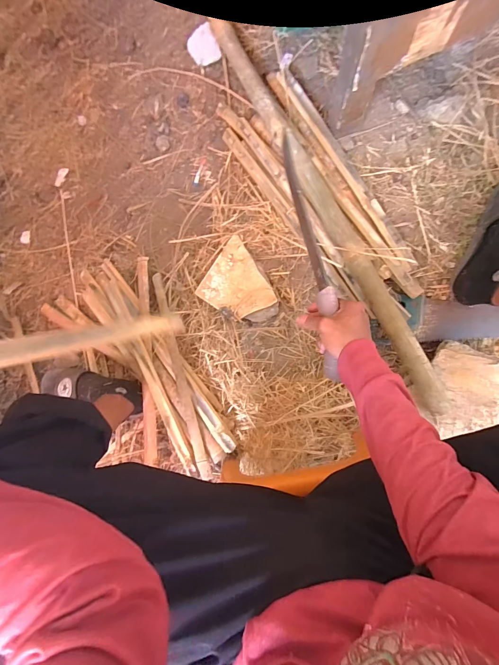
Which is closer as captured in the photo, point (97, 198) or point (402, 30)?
point (402, 30)

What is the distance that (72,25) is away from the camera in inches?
31.35

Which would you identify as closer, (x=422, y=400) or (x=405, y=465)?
(x=405, y=465)

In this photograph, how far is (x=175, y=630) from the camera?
31.1 centimetres

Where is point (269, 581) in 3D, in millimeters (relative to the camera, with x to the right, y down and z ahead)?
(20, 251, 324)

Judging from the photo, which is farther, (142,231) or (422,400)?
(142,231)

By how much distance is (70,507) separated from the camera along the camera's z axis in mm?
264

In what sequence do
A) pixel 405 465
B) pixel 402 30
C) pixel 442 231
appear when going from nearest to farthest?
1. pixel 405 465
2. pixel 402 30
3. pixel 442 231

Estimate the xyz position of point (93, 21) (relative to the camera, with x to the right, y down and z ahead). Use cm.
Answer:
(-38.3, -76.3, 78.7)

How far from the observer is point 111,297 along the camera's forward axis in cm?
69.2

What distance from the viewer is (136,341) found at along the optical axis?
2.180ft

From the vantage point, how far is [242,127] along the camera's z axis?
2.261 ft

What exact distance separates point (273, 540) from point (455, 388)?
42.0 centimetres

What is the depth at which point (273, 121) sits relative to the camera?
2.149ft

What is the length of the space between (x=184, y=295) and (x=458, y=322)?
0.556 metres

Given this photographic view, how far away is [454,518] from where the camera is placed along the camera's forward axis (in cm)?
27.6

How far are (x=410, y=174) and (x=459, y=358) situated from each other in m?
0.370

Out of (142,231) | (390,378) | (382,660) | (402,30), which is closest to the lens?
(382,660)

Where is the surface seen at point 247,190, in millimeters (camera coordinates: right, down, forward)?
(-5, -313, 708)

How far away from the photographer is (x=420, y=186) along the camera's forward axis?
2.083 ft

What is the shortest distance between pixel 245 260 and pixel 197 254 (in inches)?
5.08

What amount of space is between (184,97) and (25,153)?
0.432 meters

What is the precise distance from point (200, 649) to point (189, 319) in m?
0.534
